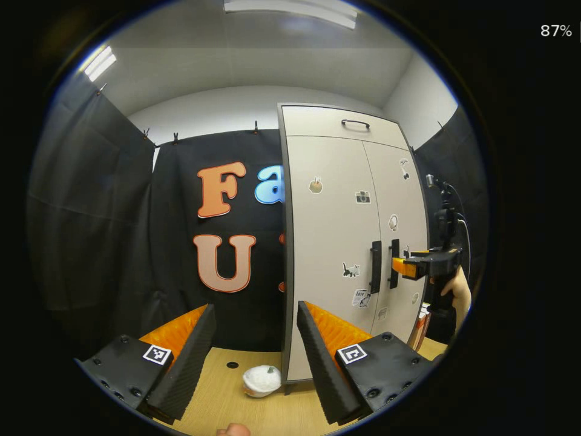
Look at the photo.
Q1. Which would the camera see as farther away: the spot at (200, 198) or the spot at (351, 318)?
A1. The spot at (200, 198).

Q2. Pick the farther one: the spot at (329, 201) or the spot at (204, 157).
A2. The spot at (204, 157).

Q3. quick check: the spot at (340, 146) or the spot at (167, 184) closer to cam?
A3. The spot at (340, 146).

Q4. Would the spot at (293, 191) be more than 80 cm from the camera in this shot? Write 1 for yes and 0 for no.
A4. 0

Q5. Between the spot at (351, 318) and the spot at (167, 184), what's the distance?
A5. 123.5 cm.

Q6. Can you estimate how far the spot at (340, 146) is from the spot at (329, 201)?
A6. 20.4 cm.

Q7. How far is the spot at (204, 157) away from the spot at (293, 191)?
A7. 85.8 cm.

